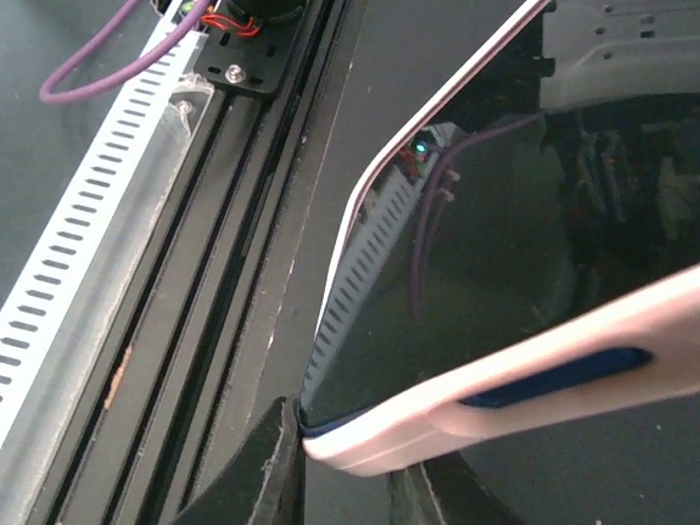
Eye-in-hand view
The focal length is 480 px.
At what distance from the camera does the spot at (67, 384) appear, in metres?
Roughly 0.286 m from the viewpoint.
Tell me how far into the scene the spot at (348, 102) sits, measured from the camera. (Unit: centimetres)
About 39.7 cm.
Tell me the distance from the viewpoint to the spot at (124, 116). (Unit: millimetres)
Around 364 mm.
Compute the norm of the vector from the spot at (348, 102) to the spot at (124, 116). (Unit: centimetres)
Looks like 18.0 cm.
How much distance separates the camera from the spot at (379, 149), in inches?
Somewhere near 15.1 in.
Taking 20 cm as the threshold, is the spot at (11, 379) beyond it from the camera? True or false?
True
